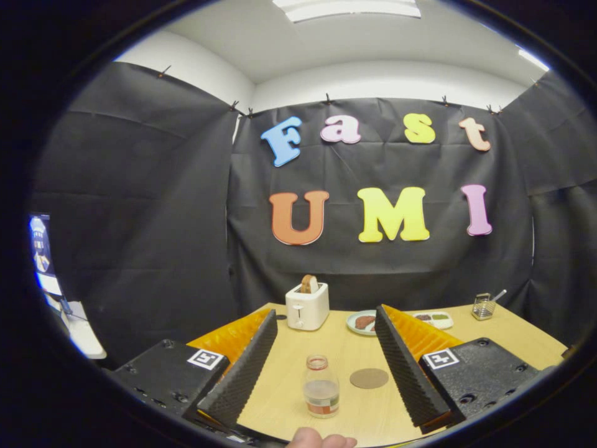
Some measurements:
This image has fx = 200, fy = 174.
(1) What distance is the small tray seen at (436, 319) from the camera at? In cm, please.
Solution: roughly 51.7 centimetres
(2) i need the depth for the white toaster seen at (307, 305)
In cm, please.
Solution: roughly 60.2 centimetres
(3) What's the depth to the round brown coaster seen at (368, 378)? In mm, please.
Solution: roughly 308 millimetres
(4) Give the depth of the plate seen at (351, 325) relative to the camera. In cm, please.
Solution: roughly 57.7 centimetres
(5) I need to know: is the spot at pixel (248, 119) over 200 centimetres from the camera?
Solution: no
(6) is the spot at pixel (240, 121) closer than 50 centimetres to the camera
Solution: no
